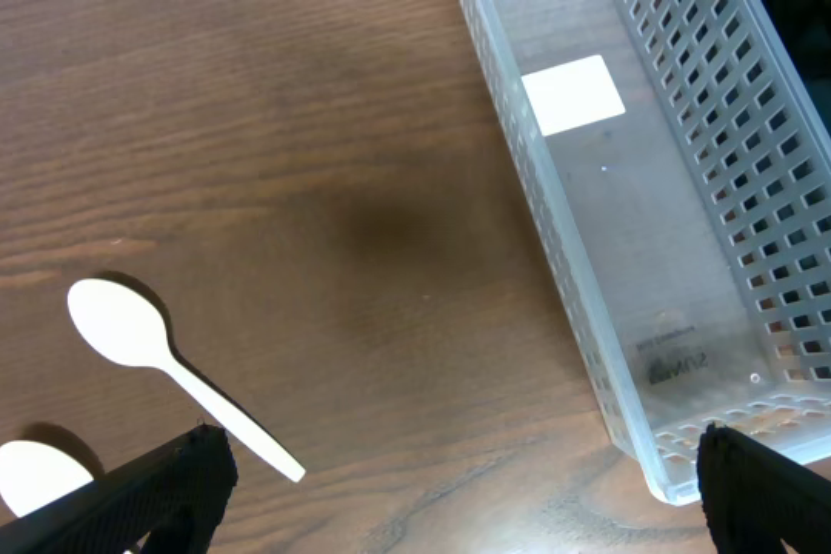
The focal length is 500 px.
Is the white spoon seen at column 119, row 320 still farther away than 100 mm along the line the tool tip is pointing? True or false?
True
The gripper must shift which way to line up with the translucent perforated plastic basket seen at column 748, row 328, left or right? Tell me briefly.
Right, I think.
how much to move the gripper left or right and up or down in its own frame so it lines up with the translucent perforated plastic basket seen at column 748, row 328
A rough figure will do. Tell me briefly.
Move the gripper 168 mm right and 82 mm down.
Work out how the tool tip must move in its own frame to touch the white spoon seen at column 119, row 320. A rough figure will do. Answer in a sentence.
The gripper should go 199 mm left, 78 mm down and 178 mm forward.
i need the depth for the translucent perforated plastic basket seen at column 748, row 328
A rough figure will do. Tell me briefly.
Approximately 289 mm.
